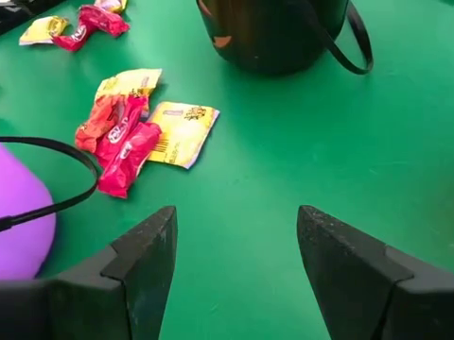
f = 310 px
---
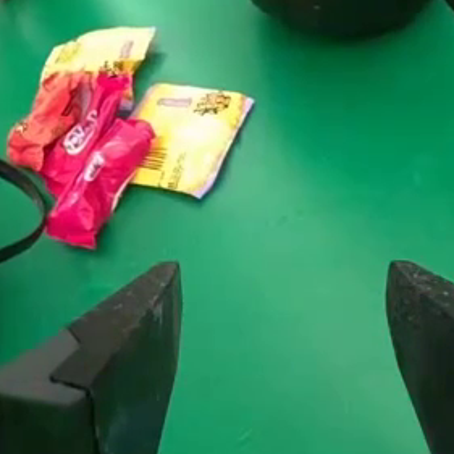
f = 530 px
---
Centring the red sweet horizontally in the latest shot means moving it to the right.
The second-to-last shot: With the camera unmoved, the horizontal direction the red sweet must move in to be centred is right.
